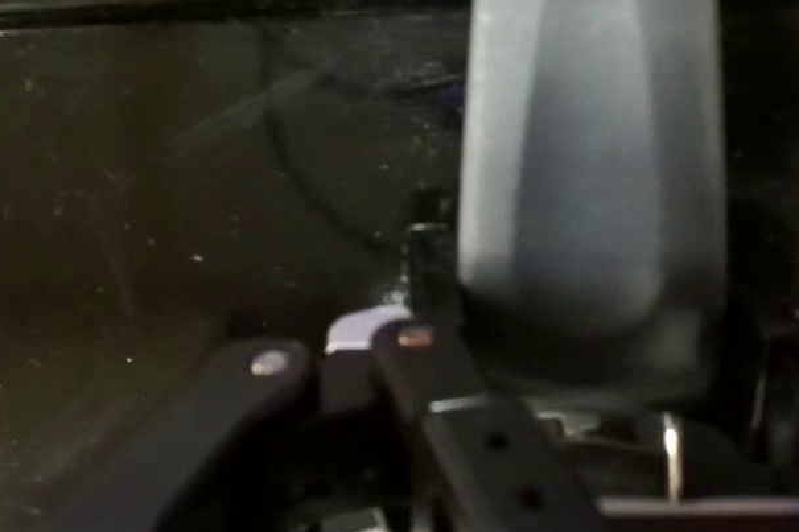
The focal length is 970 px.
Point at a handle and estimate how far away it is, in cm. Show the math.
Position in the image: (587, 53)
Edges: (468, 64), (721, 64)
Apparent size = 721 - 468 = 253 px
Real size ≈ 3.9 cm
Depth = focal length * real size / apparent size = 970 * 3.9 / 253 = 15.0 cm
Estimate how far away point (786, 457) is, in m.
0.124
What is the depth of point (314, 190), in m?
0.223
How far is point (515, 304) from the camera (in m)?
0.150
